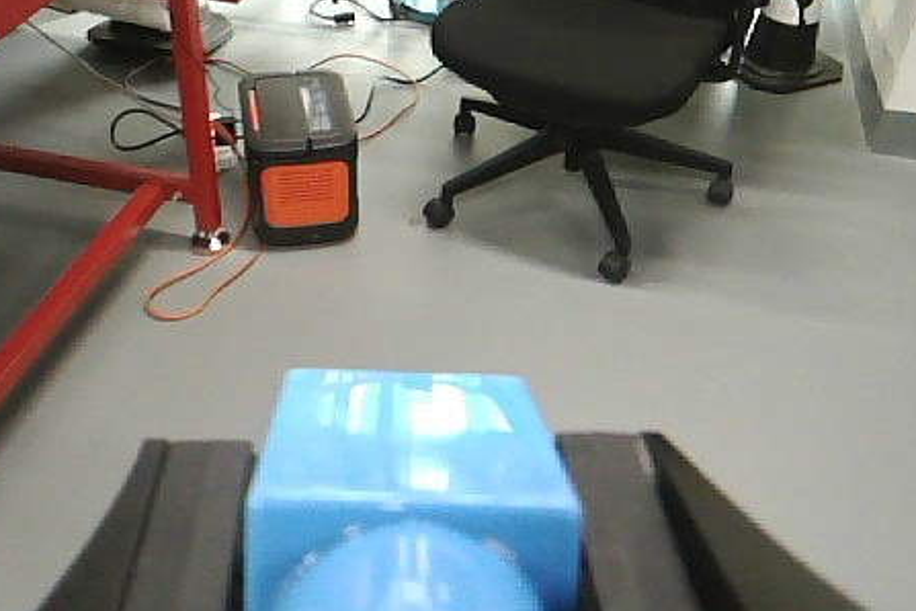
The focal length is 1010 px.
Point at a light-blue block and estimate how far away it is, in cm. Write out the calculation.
Position in the image: (369, 450)
Endpoints: (246, 515), (580, 515)
Size in pixels = 580 - 246 = 334 px
Real size ≈ 3.0 cm
Depth = focal length * real size / size in pixels = 1010 * 3.0 / 334 = 9.1 cm
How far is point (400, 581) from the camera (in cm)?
8.3
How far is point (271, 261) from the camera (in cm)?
196.3
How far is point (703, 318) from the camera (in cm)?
182.1
